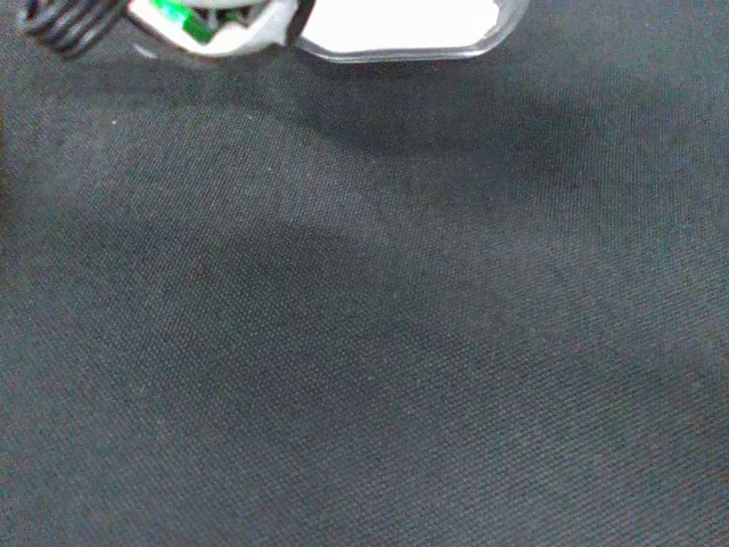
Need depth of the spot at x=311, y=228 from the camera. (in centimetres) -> 13.3 cm
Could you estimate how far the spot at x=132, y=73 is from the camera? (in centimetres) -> 15.3 cm
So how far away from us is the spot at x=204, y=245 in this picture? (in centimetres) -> 12.9 cm
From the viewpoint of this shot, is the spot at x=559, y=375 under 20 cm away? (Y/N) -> Y
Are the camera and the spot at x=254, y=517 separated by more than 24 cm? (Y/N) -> N
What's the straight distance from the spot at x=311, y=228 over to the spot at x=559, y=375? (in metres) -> 0.052 m
